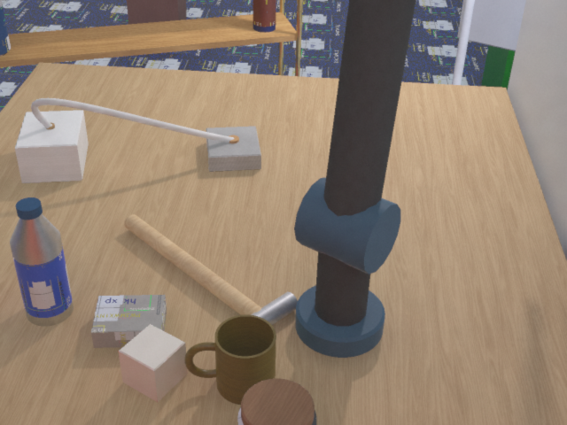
the cube at pixel x=153, y=362 depth from viewpoint - 90.5 centimetres
the spot at x=100, y=138 depth value - 143.2 centimetres
distance between the spot at x=285, y=103 and the mug at pixel x=238, y=343 - 71.4 centimetres
depth of the box at pixel x=126, y=318 - 100.4 centimetres
direct distance the box at pixel x=126, y=318–the hammer at pixel x=208, y=276 - 13.4 centimetres
the cube at pixel x=153, y=362 / the spot at x=559, y=151 distance - 74.9 centimetres
depth reading for the spot at x=559, y=151 - 126.2 centimetres
distance between the spot at x=5, y=230 and the spot at x=512, y=179 - 84.4 centimetres
